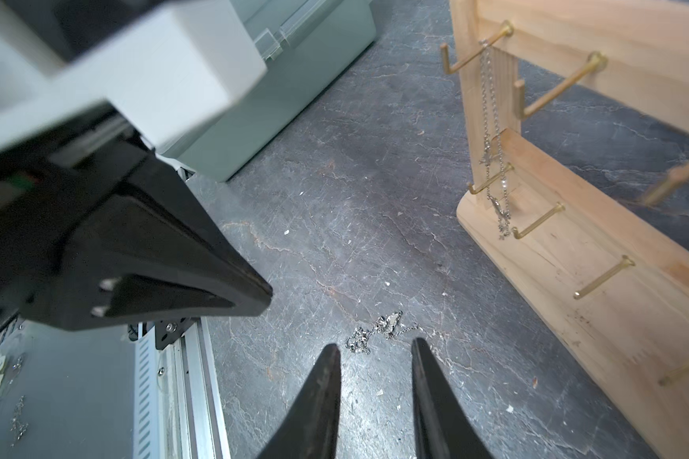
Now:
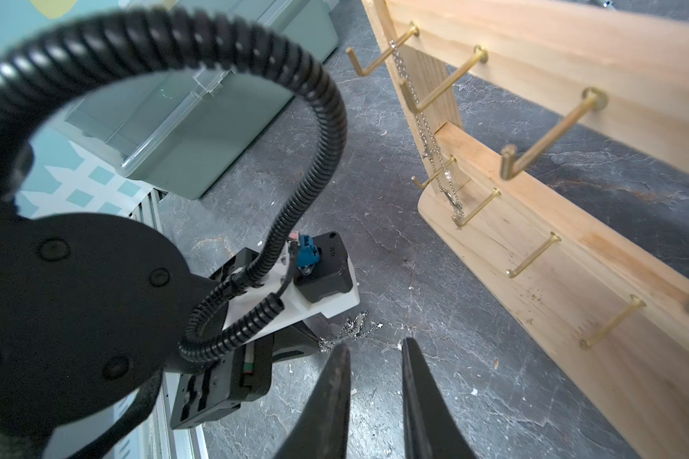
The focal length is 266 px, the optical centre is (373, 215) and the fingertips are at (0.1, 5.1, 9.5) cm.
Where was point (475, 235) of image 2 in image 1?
[520, 247]
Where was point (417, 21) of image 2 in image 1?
[514, 21]
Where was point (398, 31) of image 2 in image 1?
[483, 30]
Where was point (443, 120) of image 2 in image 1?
[504, 125]
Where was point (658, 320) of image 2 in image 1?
out of view
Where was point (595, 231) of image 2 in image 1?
[682, 261]
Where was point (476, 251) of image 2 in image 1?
[520, 264]
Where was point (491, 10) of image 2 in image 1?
[621, 13]
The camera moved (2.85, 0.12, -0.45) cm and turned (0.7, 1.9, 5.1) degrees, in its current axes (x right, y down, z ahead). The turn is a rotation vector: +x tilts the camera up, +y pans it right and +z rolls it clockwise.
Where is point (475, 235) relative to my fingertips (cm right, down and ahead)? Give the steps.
In image 1: (520, 247)
Lens distortion: small
With the camera's turn undone = (520, 247) rotated by (-0.7, -1.9, -5.1) degrees = (511, 237)
Parallax in x = 511 − 475 = 36 px
Pixels from centre = 511 − 373 = 138 px
Depth = (focal length × move right − pixels from centre × move ahead) ÷ parallax = (266 × 2.85 − 138 × (-0.45)) ÷ 36 = (758.1 − (-62.1)) ÷ 36 = 820.2 ÷ 36 = 22.8 cm
Right of the camera = (x − centre x) × depth ÷ focal length = (475 − 373) × 22.8 ÷ 266 = 8.7 cm
Down from the camera = (y − centre y) × depth ÷ focal length = (235 − 215) × 22.8 ÷ 266 = 1.7 cm
Offset = (right, down, depth) − fingertips = (8.7, 1.7, 22.8) − (0.1, 5.1, 9.5) = (8.6, -3.4, 13.3) cm
Would the fingertips close on that exact spot? no
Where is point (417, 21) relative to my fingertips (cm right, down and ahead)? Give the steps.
In image 1: (514, 21)
Lens distortion: small
With the camera's turn undone = (514, 21) rotated by (-0.7, -1.9, -5.1) degrees = (485, 18)
Parallax in x = 485 − 417 = 68 px
Pixels from centre = 485 − 373 = 112 px
Depth = (focal length × move right − pixels from centre × move ahead) ÷ parallax = (266 × 2.85 − 112 × (-0.45)) ÷ 68 = (758.1 − (-50.4)) ÷ 68 = 808.5 ÷ 68 = 11.9 cm
Right of the camera ≈ 2.0 cm
Down from the camera ≈ -8.1 cm
Offset = (right, down, depth) − fingertips = (2.0, -8.1, 11.9) − (0.1, 5.1, 9.5) = (1.9, -13.2, 2.4) cm
Would the fingertips close on that exact spot? no
